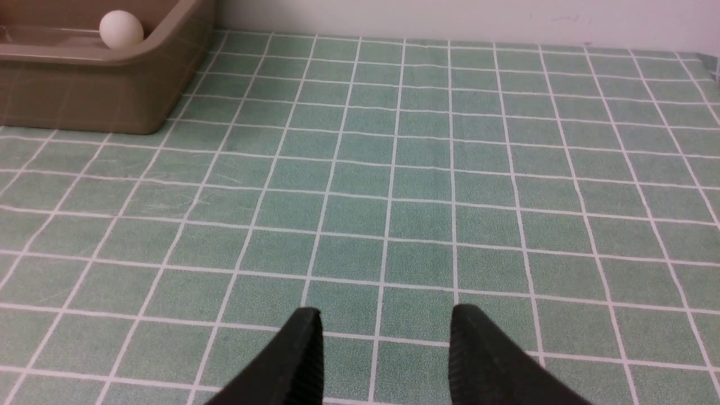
Question: Where along the depth axis is pixel <439, 364>, counting from the camera?
Answer: Pixel <439, 364> sits about 29.1 cm away.

Question: I need to know which is nearer the camera, pixel <270, 91> or pixel <30, 359>.
Answer: The nearer one is pixel <30, 359>.

Question: Say the depth of pixel <331, 59>.
Answer: Around 52.8 cm.

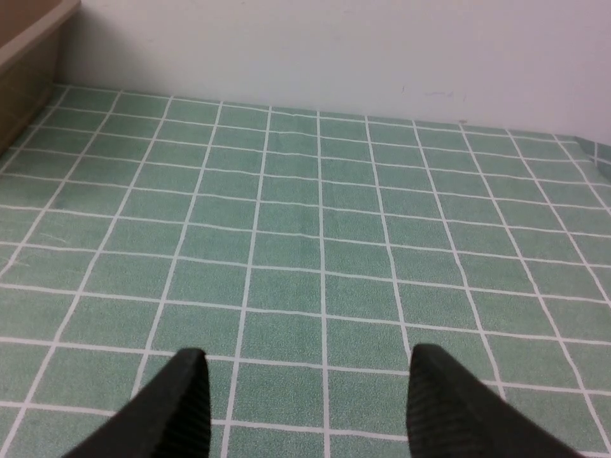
Question: Where along the depth axis is pixel <543, 203>, counting from the camera?
Answer: Pixel <543, 203> sits about 48.5 cm away.

Question: I need to know which is nearer the camera, pixel <318, 28> or pixel <273, 364>.
Answer: The nearer one is pixel <273, 364>.

Question: Say the depth of pixel <431, 89>.
Answer: Around 57.3 cm.

